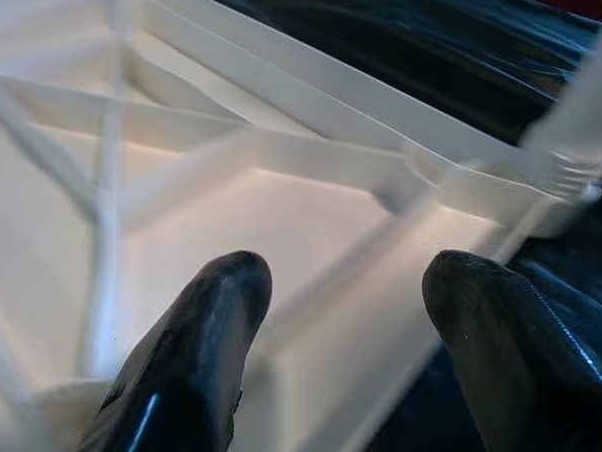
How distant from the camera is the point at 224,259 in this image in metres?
0.089

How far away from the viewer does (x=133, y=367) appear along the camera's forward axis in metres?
0.063

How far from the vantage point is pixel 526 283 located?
74 millimetres

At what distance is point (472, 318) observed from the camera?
0.075 meters

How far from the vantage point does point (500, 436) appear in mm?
67

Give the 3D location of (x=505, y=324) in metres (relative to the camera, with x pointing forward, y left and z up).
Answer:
(0.067, -0.034, -0.016)

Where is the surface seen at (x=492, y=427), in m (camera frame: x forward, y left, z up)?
(0.068, -0.033, -0.035)

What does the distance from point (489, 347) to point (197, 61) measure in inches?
10.92

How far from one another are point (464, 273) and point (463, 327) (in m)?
0.011

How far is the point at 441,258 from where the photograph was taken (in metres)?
0.097

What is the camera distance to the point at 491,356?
7.0 cm

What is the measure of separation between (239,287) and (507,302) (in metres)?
0.048

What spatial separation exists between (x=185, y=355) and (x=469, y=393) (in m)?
0.054

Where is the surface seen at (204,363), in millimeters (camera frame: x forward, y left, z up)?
(62, 15, -21)

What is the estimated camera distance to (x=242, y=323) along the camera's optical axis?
7.8 cm

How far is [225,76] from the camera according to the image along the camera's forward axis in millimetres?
272

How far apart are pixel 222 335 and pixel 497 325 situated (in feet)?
0.152
